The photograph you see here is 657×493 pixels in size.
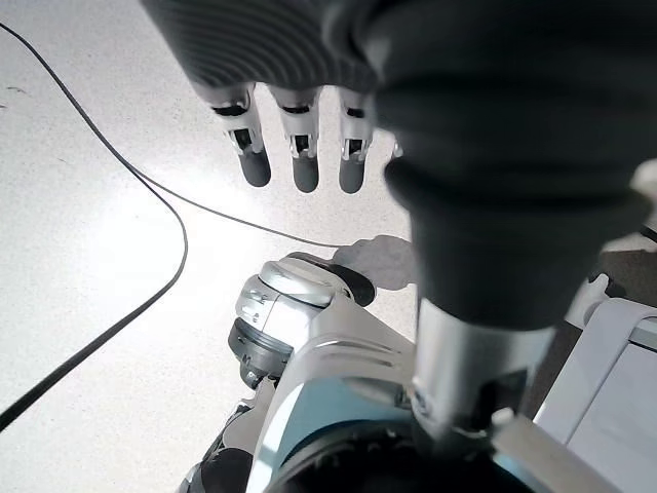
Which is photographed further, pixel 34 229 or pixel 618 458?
pixel 34 229

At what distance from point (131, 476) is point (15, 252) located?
0.503m

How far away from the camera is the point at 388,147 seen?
0.633 meters

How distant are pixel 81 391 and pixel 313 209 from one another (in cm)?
58.6

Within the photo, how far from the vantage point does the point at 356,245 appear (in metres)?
0.649

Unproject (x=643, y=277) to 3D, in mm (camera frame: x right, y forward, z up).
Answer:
(685, 669, -8)

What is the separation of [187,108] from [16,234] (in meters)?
0.420

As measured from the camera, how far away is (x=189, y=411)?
2.057 ft

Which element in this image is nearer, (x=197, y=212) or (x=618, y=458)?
(x=618, y=458)

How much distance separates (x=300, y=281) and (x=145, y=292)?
18.82 inches

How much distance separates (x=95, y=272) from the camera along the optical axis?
61.3cm

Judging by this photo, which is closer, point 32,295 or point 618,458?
point 618,458

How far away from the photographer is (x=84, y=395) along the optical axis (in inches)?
24.76

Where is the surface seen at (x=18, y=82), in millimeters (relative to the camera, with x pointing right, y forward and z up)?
(-565, 582, 357)

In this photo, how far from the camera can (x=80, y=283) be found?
0.613 meters

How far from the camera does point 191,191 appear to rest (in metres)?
0.602

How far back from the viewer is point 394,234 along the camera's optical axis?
66.0cm

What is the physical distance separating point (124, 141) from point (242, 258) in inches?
12.06

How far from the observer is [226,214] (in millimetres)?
608

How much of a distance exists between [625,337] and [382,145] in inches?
20.37

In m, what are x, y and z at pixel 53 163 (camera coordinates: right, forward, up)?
(-0.514, 0.604, 0.211)
